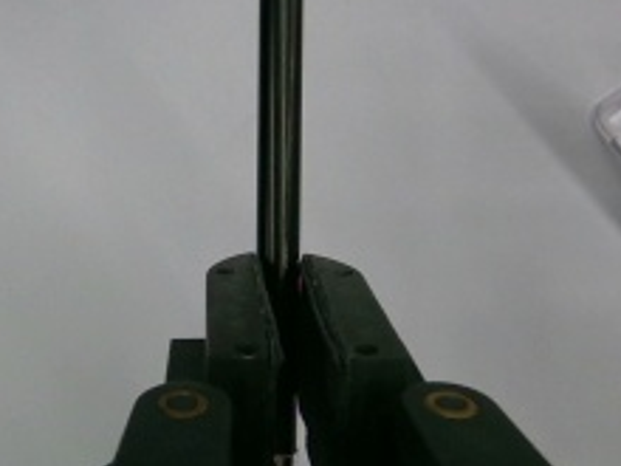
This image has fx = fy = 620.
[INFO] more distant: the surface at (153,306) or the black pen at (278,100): surface at (153,306)
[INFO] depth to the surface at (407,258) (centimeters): 21
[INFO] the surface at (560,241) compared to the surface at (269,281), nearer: surface at (269,281)
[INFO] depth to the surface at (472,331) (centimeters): 21
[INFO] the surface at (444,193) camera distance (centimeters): 22
